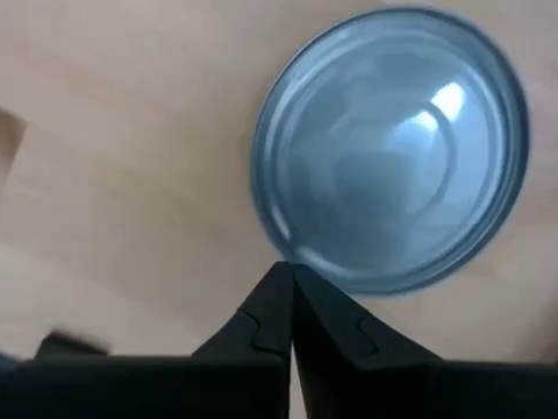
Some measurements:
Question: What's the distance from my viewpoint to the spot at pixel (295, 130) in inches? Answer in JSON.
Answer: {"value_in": 5.4}

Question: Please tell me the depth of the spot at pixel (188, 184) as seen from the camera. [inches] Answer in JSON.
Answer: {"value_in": 5.5}

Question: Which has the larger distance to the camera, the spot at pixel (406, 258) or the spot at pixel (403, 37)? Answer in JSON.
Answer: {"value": "spot at pixel (406, 258)"}

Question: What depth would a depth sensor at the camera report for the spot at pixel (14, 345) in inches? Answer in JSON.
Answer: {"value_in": 5.7}

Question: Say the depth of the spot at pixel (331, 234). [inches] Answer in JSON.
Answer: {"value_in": 5.9}

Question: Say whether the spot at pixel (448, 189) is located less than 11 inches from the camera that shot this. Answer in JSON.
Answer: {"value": true}

